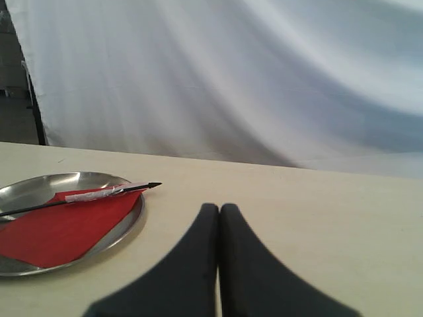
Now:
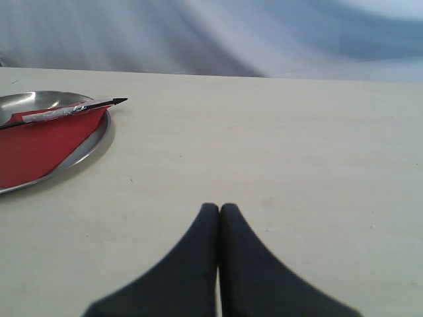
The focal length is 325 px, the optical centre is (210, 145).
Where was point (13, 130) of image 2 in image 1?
[55, 209]
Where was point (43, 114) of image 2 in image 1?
[84, 195]
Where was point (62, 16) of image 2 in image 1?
[109, 102]
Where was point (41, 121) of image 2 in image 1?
[81, 202]
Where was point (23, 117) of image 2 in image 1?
[66, 197]
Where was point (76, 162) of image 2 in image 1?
[110, 246]
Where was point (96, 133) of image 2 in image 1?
[131, 216]
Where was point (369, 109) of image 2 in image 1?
[400, 206]
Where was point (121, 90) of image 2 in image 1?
[156, 174]
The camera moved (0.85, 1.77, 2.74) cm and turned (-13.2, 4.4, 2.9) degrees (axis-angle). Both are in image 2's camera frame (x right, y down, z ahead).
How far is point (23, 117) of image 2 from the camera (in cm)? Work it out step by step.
Match in image 1: (66, 197)
Lens distortion: small
With the camera's turn undone = (66, 197) rotated by (13.2, -4.4, -2.9) degrees = (38, 130)
Shift in x = 38 - 23 = 15 px
Pixels from centre = 38 - 210 = -172 px
Depth = (focal length * move right - pixels from centre * move ahead) / shift = (325 * 0.85 - (-172) * 2.74) / 15 = (276.25 - (-471.28)) / 15 = 747.53 / 15 = 49.8 cm
